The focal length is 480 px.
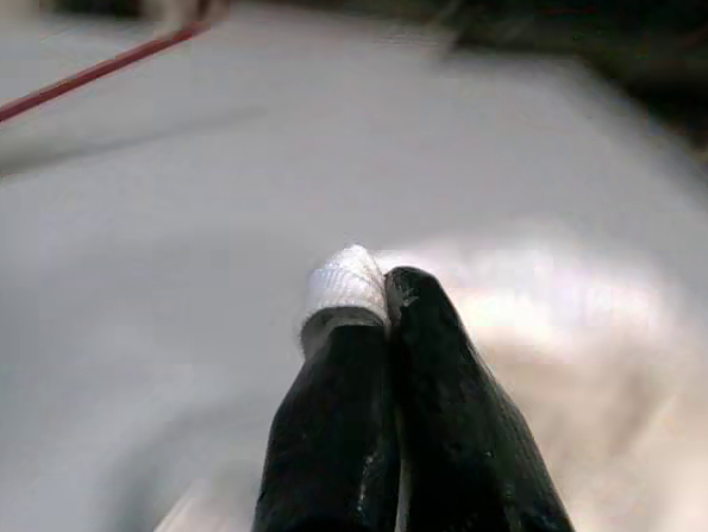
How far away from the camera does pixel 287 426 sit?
0.06 m

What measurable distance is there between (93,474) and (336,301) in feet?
0.65

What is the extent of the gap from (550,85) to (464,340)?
894 millimetres

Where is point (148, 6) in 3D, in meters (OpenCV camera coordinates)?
(-0.389, -0.490, 0.897)

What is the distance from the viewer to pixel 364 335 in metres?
0.07

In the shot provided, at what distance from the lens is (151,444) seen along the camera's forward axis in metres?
0.23

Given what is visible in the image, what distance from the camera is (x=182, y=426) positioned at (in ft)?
0.79

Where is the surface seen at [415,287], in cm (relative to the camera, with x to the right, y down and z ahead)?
(1.1, 0.4, 8.5)

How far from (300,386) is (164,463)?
196mm

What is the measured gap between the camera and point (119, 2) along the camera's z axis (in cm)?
90.2

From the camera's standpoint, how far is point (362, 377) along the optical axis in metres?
0.06

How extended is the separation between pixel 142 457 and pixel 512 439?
0.715ft

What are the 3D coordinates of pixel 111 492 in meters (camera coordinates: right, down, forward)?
(-0.109, 0.102, 0.214)

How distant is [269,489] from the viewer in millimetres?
59

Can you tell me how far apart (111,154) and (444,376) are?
38.8cm

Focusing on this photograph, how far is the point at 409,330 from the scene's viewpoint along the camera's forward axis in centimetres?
7.4

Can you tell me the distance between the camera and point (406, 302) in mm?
81
